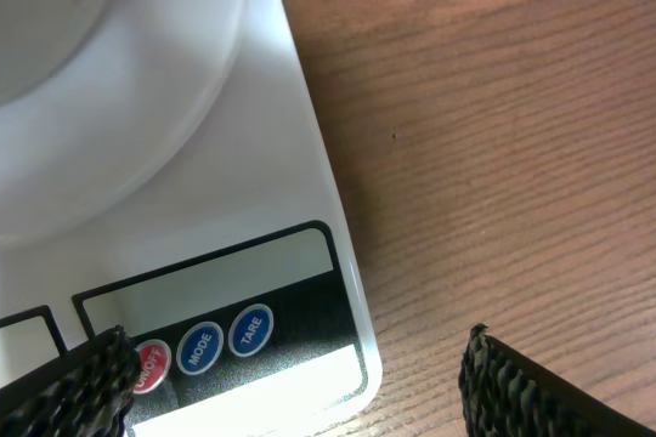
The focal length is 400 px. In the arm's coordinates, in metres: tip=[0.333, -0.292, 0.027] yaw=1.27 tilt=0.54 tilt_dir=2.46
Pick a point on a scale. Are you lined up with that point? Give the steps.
Scale: pixel (277, 182)
Spot straight below the gripper: (287, 341)
Error right in the picture ≈ -0.005 m
Error up in the picture ≈ 0.044 m
Picture right, in the arm's axes = (cos(yaw), sin(yaw)) = (cos(1.27), sin(1.27)) = (0.296, 0.955)
Picture up, in the arm's axes = (-sin(yaw), cos(yaw)) = (-0.955, 0.296)
Move = error right * picture right + error up * picture up = -0.005 * (0.296, 0.955) + 0.044 * (-0.955, 0.296) = (-0.043, 0.008) m
Goal = tip + move = (0.333, -0.292) + (-0.043, 0.008) = (0.290, -0.284) m
Length of the move = sqrt((-0.043)^2 + 0.008^2) = 0.044 m
Lined up (within 0.02 m)? 0.044 >= 0.02, so no
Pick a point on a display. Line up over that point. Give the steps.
Display: pixel (209, 278)
Spot straight below the gripper: (287, 341)
Error right in the picture ≈ -0.022 m
Error up in the picture ≈ 0.018 m
Picture right, in the arm's axes = (cos(yaw), sin(yaw)) = (cos(1.27), sin(1.27)) = (0.296, 0.955)
Picture up, in the arm's axes = (-sin(yaw), cos(yaw)) = (-0.955, 0.296)
Move = error right * picture right + error up * picture up = -0.022 * (0.296, 0.955) + 0.018 * (-0.955, 0.296) = (-0.024, -0.016) m
Goal = tip + move = (0.333, -0.292) + (-0.024, -0.016) = (0.309, -0.308) m
Length of the move = sqrt((-0.024)^2 + (-0.016)^2) = 0.029 m
Lined up already (within 0.02 m)? 0.029 >= 0.02, so no
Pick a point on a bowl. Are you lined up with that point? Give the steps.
Bowl: pixel (58, 97)
Spot straight below the gripper: (287, 341)
Error right in the picture ≈ -0.054 m
Error up in the picture ≈ 0.058 m
Picture right, in the arm's axes = (cos(yaw), sin(yaw)) = (cos(1.27), sin(1.27)) = (0.296, 0.955)
Picture up, in the arm's axes = (-sin(yaw), cos(yaw)) = (-0.955, 0.296)
Move = error right * picture right + error up * picture up = -0.054 * (0.296, 0.955) + 0.058 * (-0.955, 0.296) = (-0.071, -0.034) m
Goal = tip + move = (0.333, -0.292) + (-0.071, -0.034) = (0.262, -0.326) m
Length of the move = sqrt((-0.071)^2 + (-0.034)^2) = 0.079 m
Lined up (within 0.02 m)? 0.079 >= 0.02, so no
